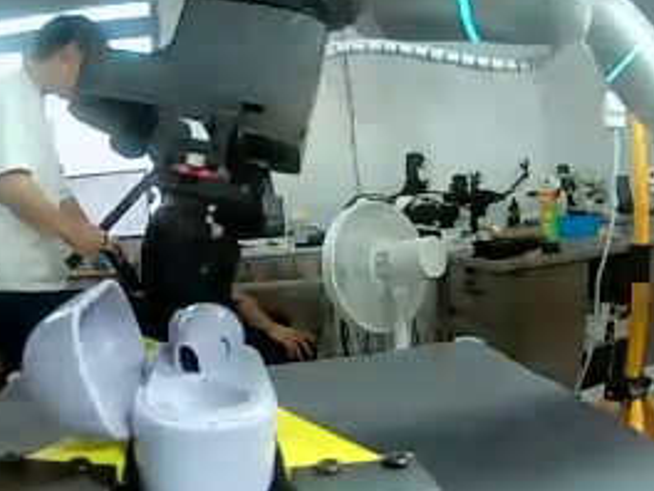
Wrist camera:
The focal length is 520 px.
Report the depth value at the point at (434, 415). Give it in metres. 0.521
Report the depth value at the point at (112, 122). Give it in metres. 0.219
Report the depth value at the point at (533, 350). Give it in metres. 1.580
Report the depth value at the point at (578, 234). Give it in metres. 1.958
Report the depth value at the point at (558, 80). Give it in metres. 3.013
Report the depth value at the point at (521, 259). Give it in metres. 1.615
